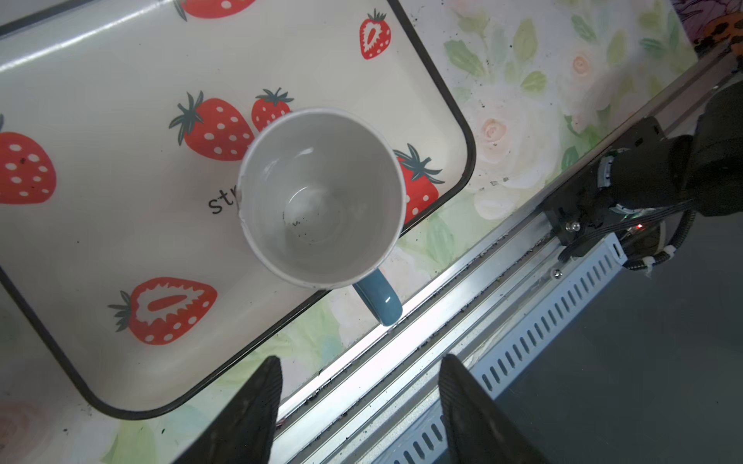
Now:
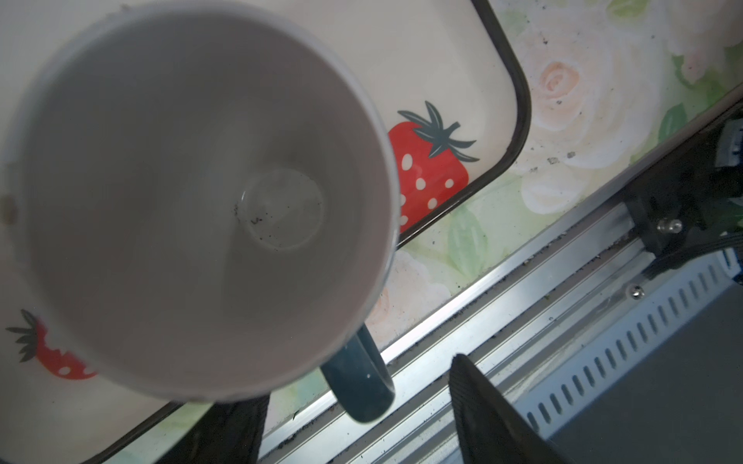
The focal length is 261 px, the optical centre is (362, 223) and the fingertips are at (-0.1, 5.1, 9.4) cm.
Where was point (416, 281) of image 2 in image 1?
[406, 268]
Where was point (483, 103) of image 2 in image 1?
[445, 145]
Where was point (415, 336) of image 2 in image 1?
[405, 311]
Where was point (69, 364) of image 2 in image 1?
[154, 333]
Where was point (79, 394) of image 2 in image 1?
[159, 356]
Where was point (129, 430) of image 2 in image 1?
[197, 383]
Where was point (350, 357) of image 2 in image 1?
[375, 285]
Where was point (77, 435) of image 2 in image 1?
[153, 388]
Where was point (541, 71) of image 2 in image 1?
[482, 125]
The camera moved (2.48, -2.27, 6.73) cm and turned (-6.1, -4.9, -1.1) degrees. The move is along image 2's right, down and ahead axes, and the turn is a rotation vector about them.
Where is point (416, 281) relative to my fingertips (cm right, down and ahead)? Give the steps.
In image 1: (406, 268)
Lens distortion: small
With the camera's turn undone = (406, 268) rotated by (6.1, 4.9, 1.1) degrees = (428, 241)
Shift in y = 241 - 281 = -40 px
Pixels from centre = 241 - 223 = 18 px
Depth = (focal length × move down - pixels from centre × move ahead) / shift = (261 × (-2.27) - 18 × 6.73) / (-40) = (-592.47 - 121.14) / (-40) = -713.61 / (-40) = 17.8 cm
Right of the camera ≈ 3.7 cm
Down from the camera ≈ 3.7 cm
From the fingertips = (right, down, depth) - fingertips = (3.7, 3.7, 17.8) - (-0.1, 5.1, 9.4) = (3.8, -1.4, 8.4) cm
Would the fingertips close on that exact spot? no
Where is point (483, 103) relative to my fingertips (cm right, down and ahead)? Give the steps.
In image 1: (445, 145)
Lens distortion: small
With the camera's turn undone = (445, 145) rotated by (6.1, 4.9, 1.1) degrees = (476, 112)
Shift in y = 112 - 103 = 9 px, too small to triangulate
Depth by eye ≈ 17.1 cm
Right of the camera ≈ 8.0 cm
Down from the camera ≈ -7.4 cm
From the fingertips = (right, down, depth) - fingertips = (8.0, -7.4, 17.1) - (-0.1, 5.1, 9.4) = (8.1, -12.5, 7.7) cm
Would the fingertips close on that exact spot? no
